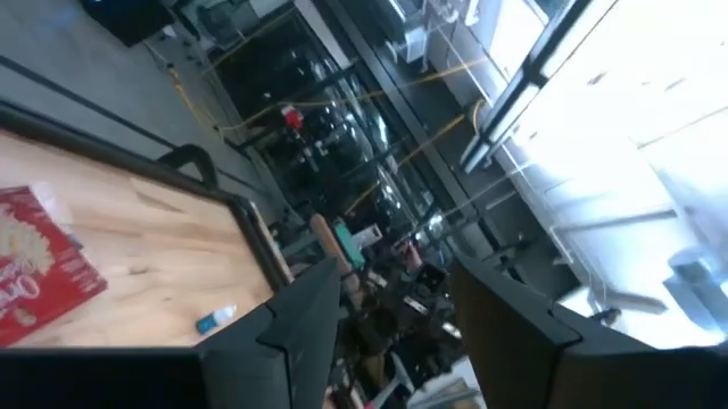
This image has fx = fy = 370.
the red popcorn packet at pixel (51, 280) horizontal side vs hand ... left
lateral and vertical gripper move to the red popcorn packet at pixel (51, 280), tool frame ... 24.8 cm left; 9.0 cm down
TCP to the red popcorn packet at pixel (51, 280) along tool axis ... 14.2 cm
